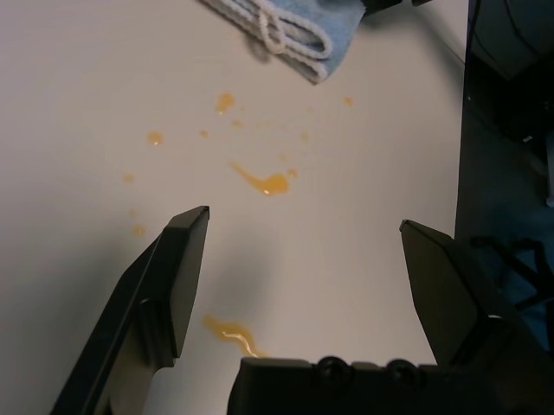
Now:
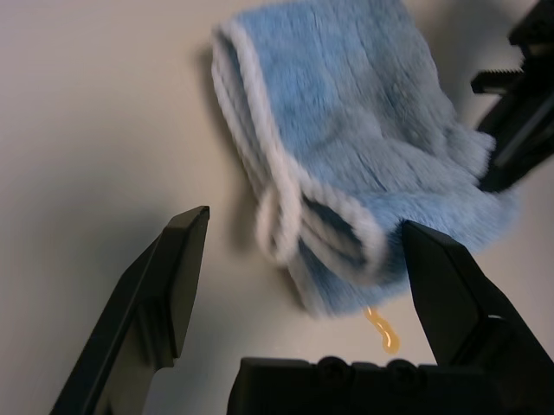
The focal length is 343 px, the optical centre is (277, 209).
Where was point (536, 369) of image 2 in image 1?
on the gripper
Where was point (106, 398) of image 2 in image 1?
on the gripper
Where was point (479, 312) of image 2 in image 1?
on the gripper
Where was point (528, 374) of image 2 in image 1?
on the gripper
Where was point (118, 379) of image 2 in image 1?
on the gripper
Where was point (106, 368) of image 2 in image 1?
on the gripper
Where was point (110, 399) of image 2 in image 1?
on the gripper
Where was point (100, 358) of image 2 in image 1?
on the gripper
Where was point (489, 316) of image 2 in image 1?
on the gripper
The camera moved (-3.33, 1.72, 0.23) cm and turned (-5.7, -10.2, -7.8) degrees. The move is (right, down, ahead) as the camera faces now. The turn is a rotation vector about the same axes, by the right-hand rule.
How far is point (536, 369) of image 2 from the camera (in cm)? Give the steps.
In image 1: it moves with the camera, so can't triangulate
Depth ≈ 6.8 cm
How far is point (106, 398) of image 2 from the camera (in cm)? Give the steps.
In image 1: it moves with the camera, so can't triangulate
Depth ≈ 6.0 cm
